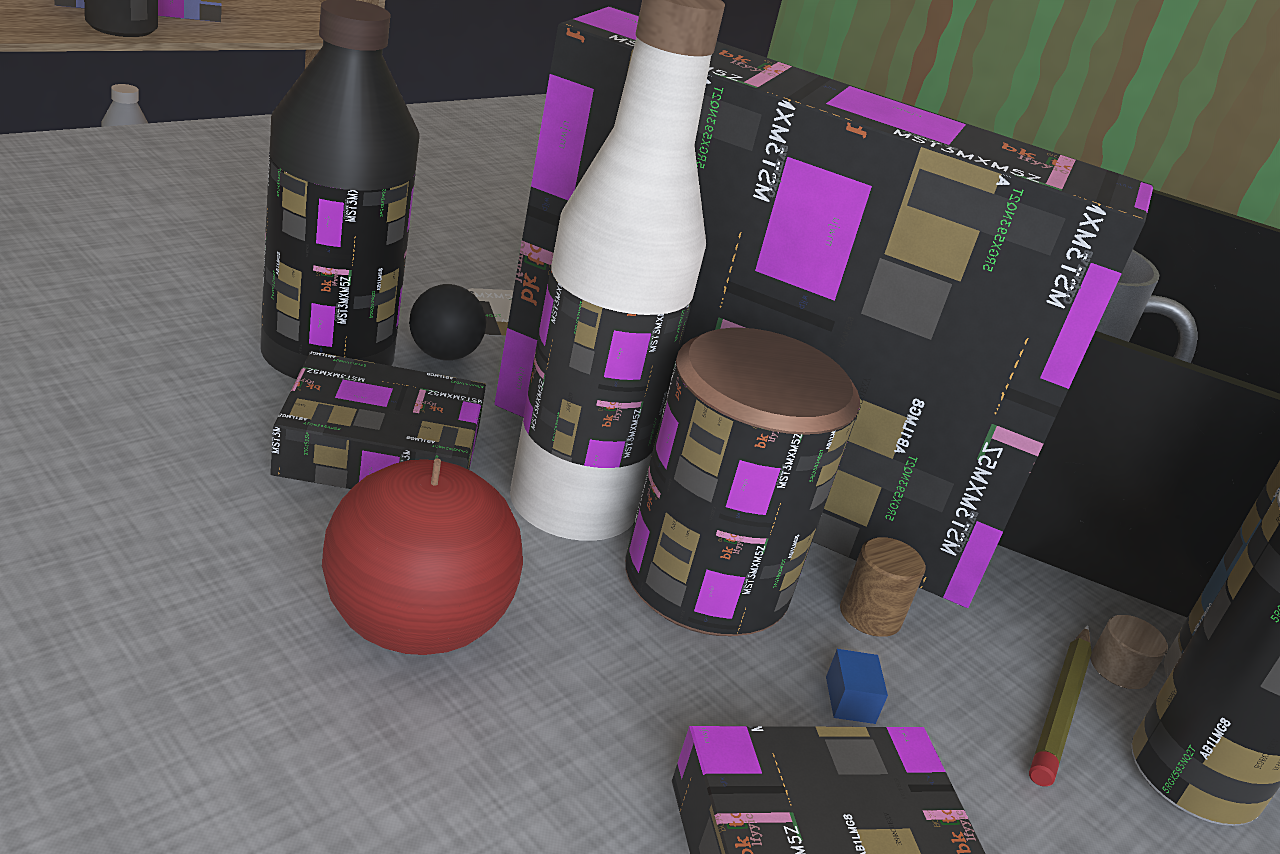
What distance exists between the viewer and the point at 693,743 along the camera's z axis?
419mm

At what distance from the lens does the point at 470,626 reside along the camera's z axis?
44.2 cm

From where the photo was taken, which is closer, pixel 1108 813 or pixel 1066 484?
pixel 1108 813

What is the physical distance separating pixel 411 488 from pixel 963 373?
0.765 feet

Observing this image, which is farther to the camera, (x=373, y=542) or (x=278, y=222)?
(x=278, y=222)

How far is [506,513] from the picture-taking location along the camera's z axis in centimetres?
45.6

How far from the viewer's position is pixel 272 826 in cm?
39.1

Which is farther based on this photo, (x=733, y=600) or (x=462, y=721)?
(x=733, y=600)

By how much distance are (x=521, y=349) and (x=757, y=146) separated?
16.1cm

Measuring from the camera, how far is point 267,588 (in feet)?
1.577

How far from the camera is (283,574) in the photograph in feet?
1.605

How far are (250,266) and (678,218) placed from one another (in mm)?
319

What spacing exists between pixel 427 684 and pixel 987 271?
271 mm

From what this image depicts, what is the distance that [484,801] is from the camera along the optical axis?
417mm

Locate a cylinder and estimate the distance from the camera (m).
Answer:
(1128, 651), 0.529 m

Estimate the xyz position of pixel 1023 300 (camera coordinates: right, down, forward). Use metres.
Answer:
(0.153, -0.050, 0.491)

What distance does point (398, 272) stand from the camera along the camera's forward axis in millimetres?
600

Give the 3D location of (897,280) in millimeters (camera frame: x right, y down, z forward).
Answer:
(106, -61, 509)
